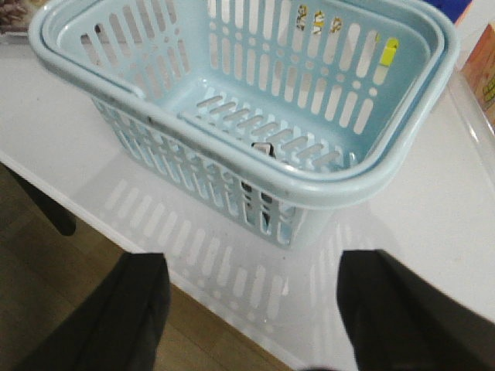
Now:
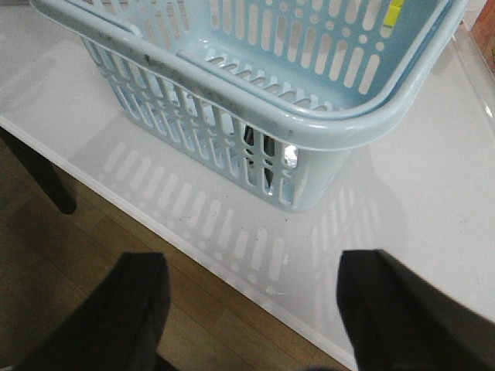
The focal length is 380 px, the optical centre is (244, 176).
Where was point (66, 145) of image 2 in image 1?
[69, 183]
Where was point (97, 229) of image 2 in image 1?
[96, 251]
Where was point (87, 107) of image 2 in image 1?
[90, 144]
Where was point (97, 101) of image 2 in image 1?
[100, 138]
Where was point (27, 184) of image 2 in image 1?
[27, 205]
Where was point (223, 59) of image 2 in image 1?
[222, 97]
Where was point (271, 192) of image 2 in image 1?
[269, 231]
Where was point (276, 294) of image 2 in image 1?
[274, 335]
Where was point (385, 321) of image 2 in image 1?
on the gripper
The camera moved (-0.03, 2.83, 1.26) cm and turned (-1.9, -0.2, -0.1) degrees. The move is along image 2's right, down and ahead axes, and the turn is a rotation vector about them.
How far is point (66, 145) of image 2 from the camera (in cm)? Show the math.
Same point in image 1: (69, 183)
Lens distortion: small
With the camera's turn undone = (69, 183) rotated by (1.9, 0.2, 0.1) degrees = (71, 170)
Shift in y = 170 - 145 = 25 px
Pixels from centre = 170 - 176 = -6 px
Depth = (focal length * move down - pixels from centre * move ahead) / shift = (380 * 2.83 - (-6) * 1.26) / 25 = (1075.4 - (-7.56)) / 25 = 1082.96 / 25 = 43.3 cm
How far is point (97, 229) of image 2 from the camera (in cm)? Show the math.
Same point in image 1: (96, 251)
Lens distortion: small
With the camera's turn undone = (96, 251) rotated by (1.9, 0.2, 0.1) degrees = (98, 238)
Shift in y = 238 - 229 = 9 px, too small to triangulate
Depth by eye ≈ 122.0 cm
